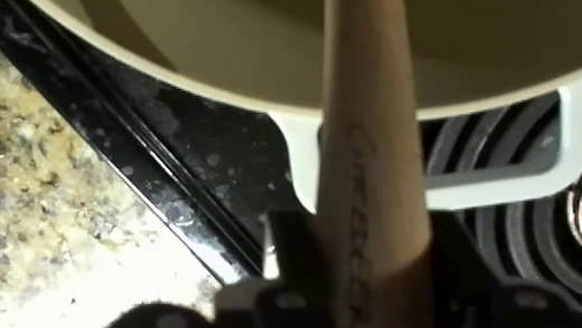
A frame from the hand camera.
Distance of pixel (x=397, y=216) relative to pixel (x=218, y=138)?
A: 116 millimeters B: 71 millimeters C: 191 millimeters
C: 191 millimeters
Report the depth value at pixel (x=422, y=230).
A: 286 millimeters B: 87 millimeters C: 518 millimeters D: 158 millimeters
D: 158 millimeters
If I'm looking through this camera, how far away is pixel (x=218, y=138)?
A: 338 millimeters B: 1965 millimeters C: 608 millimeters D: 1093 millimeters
A: 338 millimeters
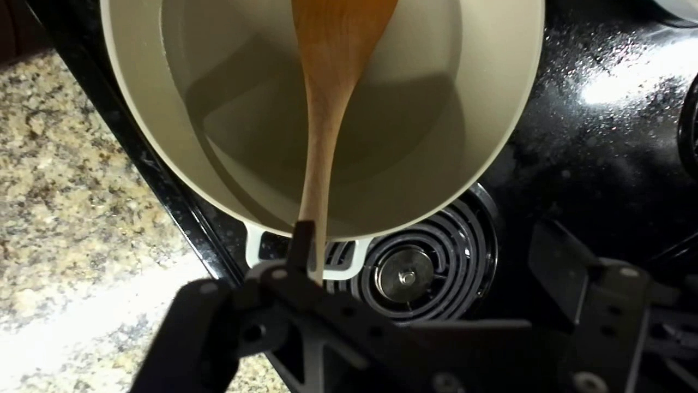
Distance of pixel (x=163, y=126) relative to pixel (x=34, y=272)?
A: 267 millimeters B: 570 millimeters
A: 267 millimeters
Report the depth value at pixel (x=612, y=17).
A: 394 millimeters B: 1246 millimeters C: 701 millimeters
A: 394 millimeters
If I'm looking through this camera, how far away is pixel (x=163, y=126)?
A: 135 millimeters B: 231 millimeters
B: 231 millimeters
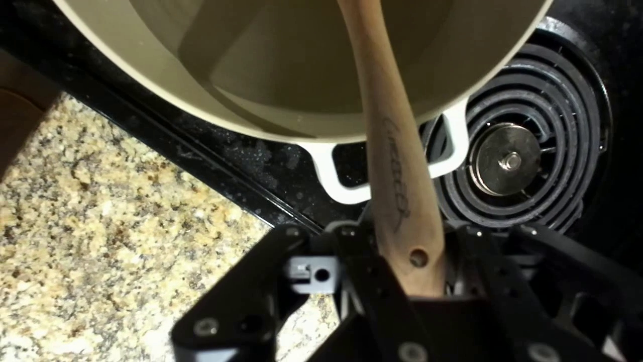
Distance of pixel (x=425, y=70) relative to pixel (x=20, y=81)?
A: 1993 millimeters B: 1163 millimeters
B: 1163 millimeters
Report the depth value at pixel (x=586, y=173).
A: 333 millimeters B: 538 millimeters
A: 333 millimeters
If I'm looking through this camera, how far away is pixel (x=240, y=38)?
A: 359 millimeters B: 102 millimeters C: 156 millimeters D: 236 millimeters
D: 236 millimeters
